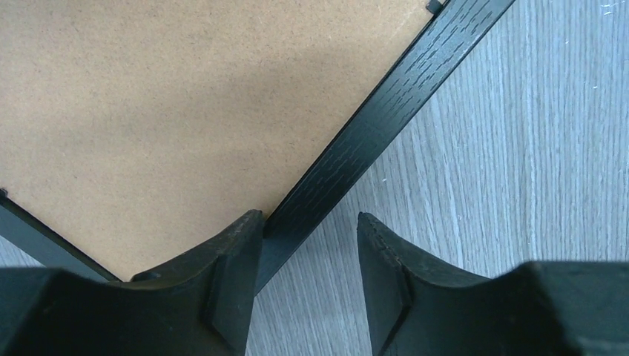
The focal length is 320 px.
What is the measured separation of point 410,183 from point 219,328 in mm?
110

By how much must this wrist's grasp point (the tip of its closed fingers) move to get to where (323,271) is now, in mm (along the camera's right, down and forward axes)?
(7, 32, 26)

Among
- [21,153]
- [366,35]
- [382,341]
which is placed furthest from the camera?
[21,153]

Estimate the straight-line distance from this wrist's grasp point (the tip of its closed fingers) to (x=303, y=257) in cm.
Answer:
3.5

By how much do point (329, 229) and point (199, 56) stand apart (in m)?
0.102

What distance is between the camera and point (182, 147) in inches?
5.76

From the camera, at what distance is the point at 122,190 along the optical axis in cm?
15.7

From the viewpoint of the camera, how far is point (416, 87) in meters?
0.123

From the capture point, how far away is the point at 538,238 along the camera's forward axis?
0.513ft

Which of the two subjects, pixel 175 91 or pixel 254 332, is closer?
pixel 175 91

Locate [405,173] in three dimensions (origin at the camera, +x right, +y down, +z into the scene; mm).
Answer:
(44, -3, 156)

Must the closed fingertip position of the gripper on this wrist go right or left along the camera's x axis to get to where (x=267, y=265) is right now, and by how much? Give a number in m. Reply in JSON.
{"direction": "left", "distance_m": 0.020}

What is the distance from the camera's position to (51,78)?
0.143 metres

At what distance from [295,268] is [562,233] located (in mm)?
135

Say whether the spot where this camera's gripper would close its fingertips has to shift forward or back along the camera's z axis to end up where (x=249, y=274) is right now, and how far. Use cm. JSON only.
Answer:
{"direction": "back", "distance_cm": 2.8}

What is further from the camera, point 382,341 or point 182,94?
point 182,94

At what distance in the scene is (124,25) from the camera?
0.132 metres

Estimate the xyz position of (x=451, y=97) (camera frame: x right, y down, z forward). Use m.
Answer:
(0.062, -0.037, 0.144)

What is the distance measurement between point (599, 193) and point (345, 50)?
0.445ft

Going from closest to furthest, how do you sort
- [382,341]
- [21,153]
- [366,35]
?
[382,341], [366,35], [21,153]

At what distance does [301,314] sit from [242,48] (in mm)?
143

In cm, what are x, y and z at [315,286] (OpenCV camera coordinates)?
(0.1, 5.9, 17.8)

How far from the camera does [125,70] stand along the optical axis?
0.138 meters

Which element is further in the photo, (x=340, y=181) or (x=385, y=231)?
(x=340, y=181)

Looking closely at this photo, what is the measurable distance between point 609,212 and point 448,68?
11.0cm

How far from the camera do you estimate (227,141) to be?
0.468 ft

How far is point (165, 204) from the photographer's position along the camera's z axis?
0.513 feet
